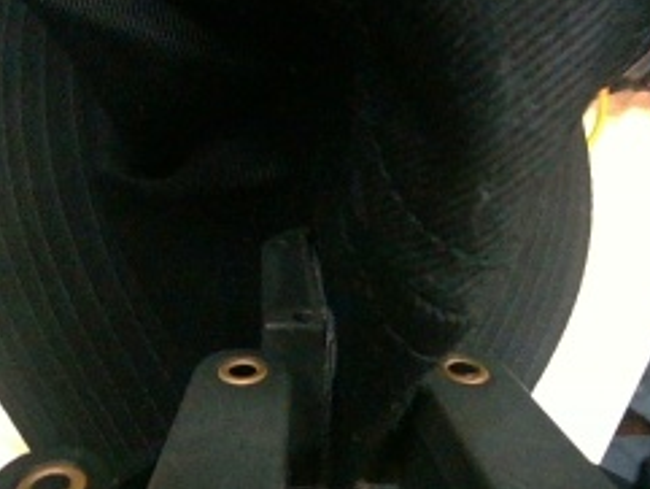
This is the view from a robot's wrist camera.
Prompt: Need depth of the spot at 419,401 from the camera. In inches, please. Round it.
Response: around 3 inches

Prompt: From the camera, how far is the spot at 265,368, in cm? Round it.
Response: around 8 centimeters

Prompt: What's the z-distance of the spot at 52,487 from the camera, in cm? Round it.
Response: around 6 centimeters

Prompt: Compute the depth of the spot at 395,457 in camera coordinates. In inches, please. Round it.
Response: around 3 inches

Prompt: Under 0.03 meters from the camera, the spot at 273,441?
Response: no

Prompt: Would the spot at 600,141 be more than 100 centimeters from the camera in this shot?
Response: no

